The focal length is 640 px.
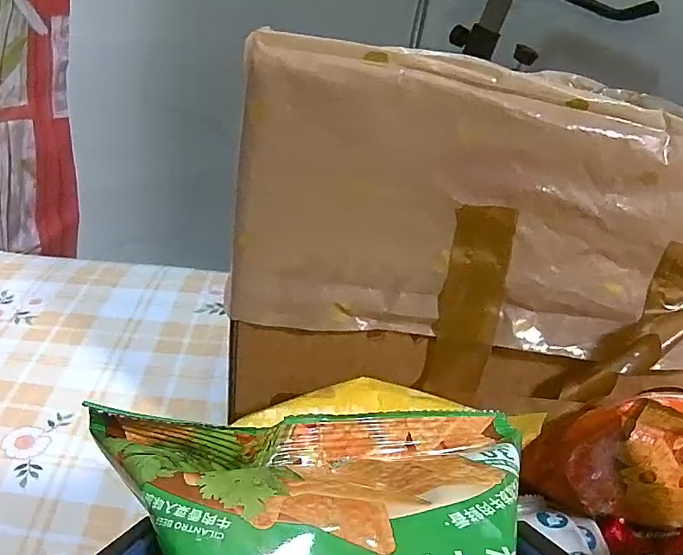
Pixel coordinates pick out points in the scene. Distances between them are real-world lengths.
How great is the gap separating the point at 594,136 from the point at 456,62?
68 millimetres

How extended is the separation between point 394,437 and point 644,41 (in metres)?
1.531

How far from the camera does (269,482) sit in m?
0.123

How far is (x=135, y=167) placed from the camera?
1.264 metres

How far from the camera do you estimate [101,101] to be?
3.788ft

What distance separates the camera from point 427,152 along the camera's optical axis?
26.8 centimetres

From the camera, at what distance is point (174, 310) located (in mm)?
496

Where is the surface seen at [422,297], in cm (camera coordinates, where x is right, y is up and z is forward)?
(3.7, -0.9, 29.5)

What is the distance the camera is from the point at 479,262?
289 mm

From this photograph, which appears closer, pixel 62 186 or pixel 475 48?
pixel 62 186

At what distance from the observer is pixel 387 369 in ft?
1.018

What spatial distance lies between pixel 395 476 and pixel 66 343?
369 mm

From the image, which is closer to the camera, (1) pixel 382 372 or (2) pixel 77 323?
(1) pixel 382 372

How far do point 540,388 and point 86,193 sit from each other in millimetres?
1095

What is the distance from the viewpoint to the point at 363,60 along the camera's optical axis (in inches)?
10.03

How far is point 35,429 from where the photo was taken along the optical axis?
0.339m

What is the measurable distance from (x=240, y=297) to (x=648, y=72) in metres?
1.412

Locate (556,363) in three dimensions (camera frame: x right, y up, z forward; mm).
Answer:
(108, -41, 307)

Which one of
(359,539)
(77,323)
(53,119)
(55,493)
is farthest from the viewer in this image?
(53,119)

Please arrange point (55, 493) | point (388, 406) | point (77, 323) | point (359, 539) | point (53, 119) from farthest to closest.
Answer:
1. point (53, 119)
2. point (77, 323)
3. point (55, 493)
4. point (388, 406)
5. point (359, 539)

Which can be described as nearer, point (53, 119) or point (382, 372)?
point (382, 372)

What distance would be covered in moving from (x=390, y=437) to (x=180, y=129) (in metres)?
1.284

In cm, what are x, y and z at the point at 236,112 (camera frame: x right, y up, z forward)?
(-23.5, 37.8, 141.5)
